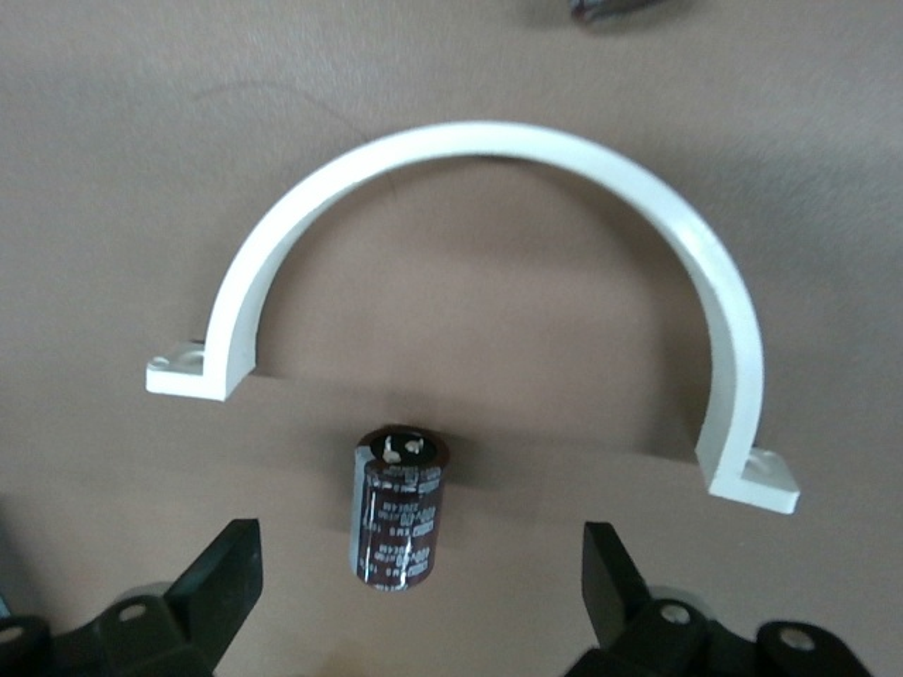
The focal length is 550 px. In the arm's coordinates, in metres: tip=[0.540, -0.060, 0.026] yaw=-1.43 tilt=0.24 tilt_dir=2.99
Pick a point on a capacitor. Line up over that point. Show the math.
Capacitor: at (398, 512)
Spot straight below the gripper: (425, 532)
Offset right in the picture ≈ -0.008 m
Offset up in the picture ≈ 0.009 m
Picture right, in the arm's axes = (cos(yaw), sin(yaw)) = (cos(-1.43), sin(-1.43)) = (0.140, -0.990)
Picture up, in the arm's axes = (-sin(yaw), cos(yaw)) = (0.990, 0.140)
Move = offset right × picture right + offset up × picture up = -0.008 × (0.140, -0.990) + 0.009 × (0.990, 0.140) = (0.008, 0.009) m
New position = tip + move = (0.540, -0.060) + (0.008, 0.009) = (0.548, -0.051) m
Distance to move = √(0.008² + 0.009²) = 0.012 m
Already lined up (within 0.02 m)? 0.012 < 0.02, so yes
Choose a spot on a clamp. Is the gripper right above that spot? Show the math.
Clamp: at (480, 141)
Spot straight below the gripper: (425, 532)
Offset right in the picture ≈ 0.018 m
Offset up in the picture ≈ 0.116 m
Picture right, in the arm's axes = (cos(yaw), sin(yaw)) = (cos(-1.43), sin(-1.43)) = (0.140, -0.990)
Picture up, in the arm's axes = (-sin(yaw), cos(yaw)) = (0.990, 0.140)
Move = offset right × picture right + offset up × picture up = 0.018 × (0.140, -0.990) + 0.116 × (0.990, 0.140) = (0.117, -0.002) m
New position = tip + move = (0.540, -0.060) + (0.117, -0.002) = (0.657, -0.062) m
Distance to move = √(0.117² + (-0.002)²) = 0.117 m
Lined up (within 0.02 m)? 0.117 ≥ 0.02, so no
